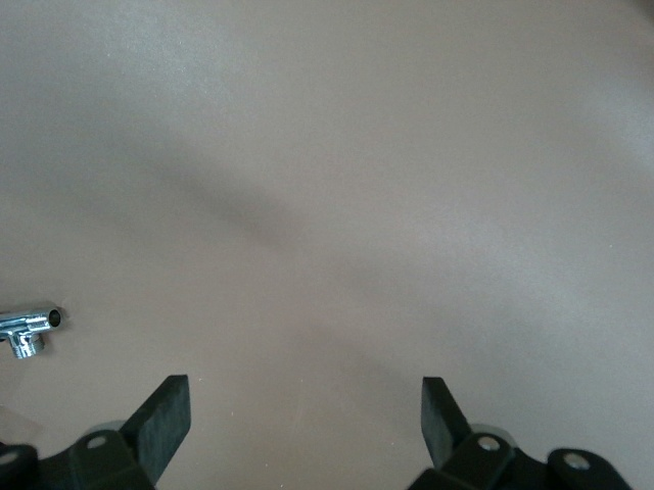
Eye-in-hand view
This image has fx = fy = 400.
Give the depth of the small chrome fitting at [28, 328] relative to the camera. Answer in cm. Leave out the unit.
31.2

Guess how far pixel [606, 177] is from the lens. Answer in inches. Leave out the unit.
12.4

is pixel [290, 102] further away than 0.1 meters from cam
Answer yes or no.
yes

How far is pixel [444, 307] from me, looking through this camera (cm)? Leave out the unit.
33.3

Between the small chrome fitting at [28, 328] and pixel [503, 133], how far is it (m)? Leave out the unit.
0.405

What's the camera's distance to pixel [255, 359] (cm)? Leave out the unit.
33.8

